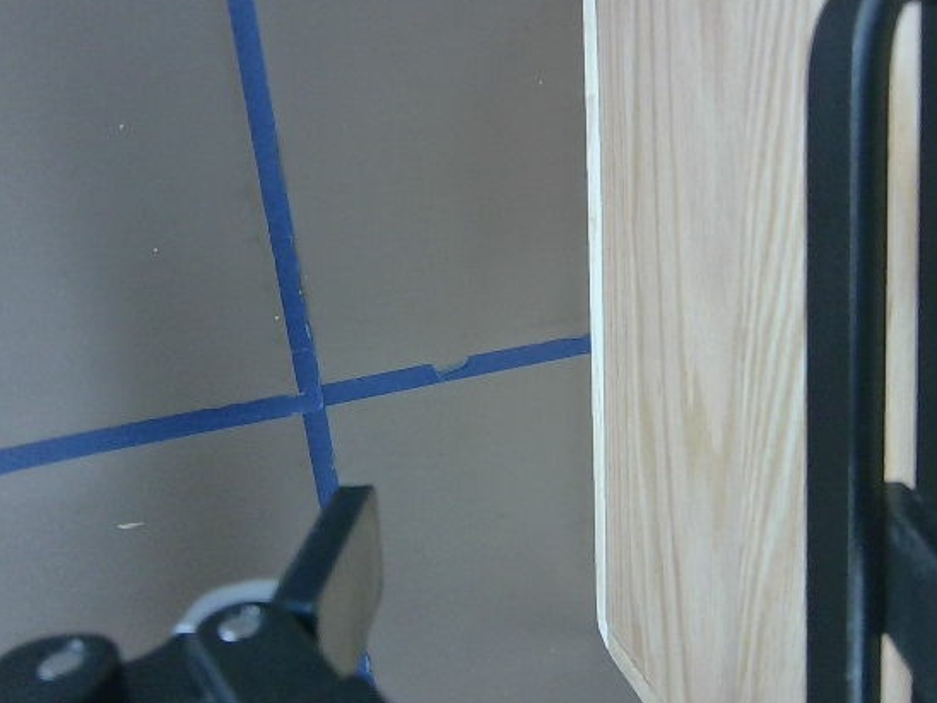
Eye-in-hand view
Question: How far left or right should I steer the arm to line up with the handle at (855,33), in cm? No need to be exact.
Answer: Right by 4 cm.

